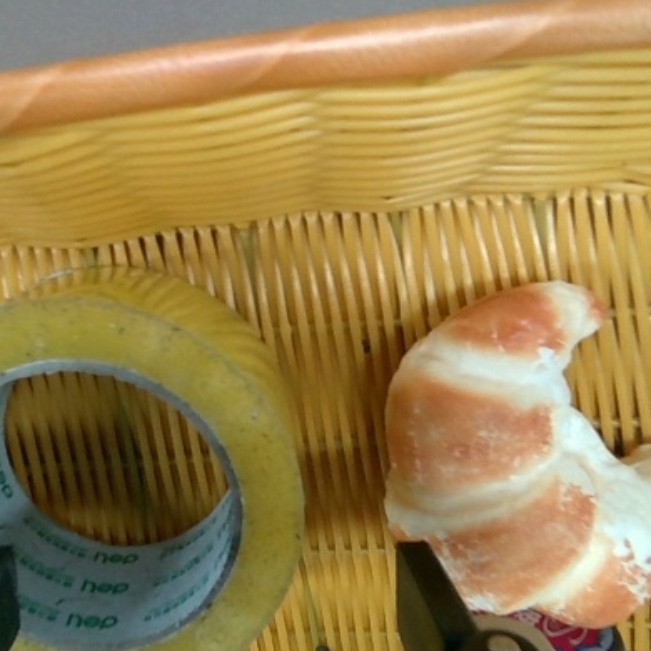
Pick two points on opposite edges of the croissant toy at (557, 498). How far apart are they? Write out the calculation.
Actual size ≈ 8.9 cm
Endpoints: (431, 330), (639, 606)
Apparent size = √((639 - 431)² + (606 - 330)²) = 346 px
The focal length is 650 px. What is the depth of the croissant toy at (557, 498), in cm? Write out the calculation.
Distance = focal length · actual size / apparent size = 650 · 8.9 / 346 = 16.7 cm
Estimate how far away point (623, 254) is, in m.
0.18
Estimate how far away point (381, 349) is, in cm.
19.7
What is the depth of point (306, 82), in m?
0.12
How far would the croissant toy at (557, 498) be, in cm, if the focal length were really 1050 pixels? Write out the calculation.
Distance = focal length · actual size / apparent size = 1050 · 8.9 / 346 = 27.0 cm
